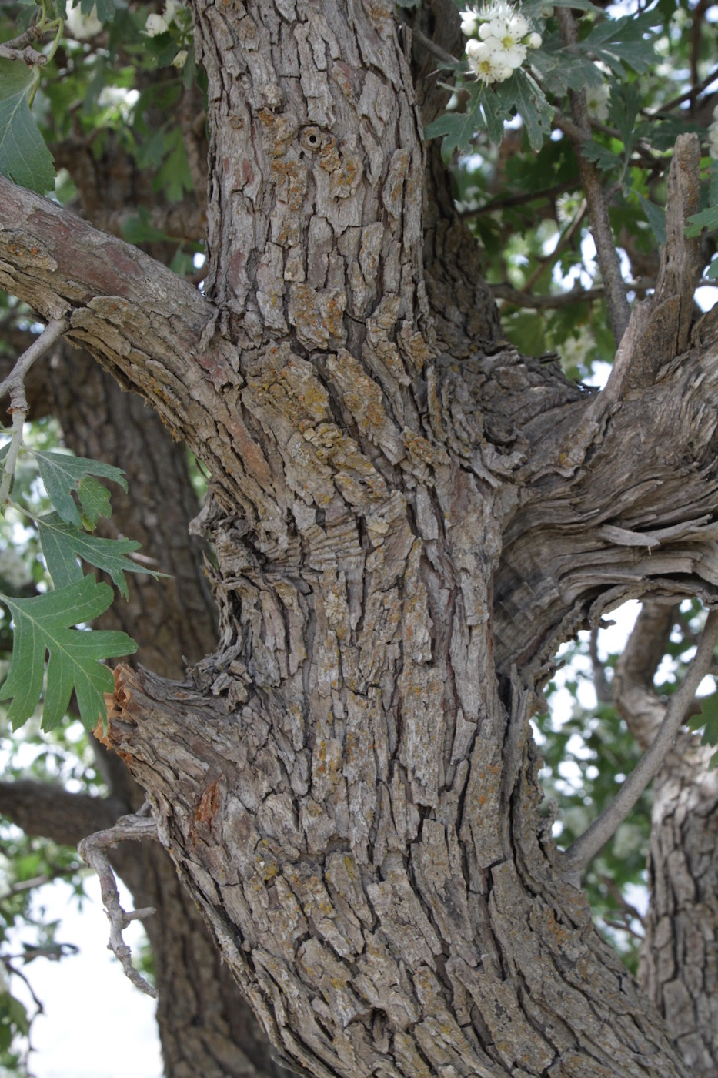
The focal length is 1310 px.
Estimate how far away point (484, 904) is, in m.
0.742
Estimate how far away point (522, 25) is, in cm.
78.3
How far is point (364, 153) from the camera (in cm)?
76.8
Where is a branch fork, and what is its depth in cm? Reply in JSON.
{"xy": [110, 886], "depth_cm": 73.3}
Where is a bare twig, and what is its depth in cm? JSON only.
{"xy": [596, 195], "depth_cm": 90.9}
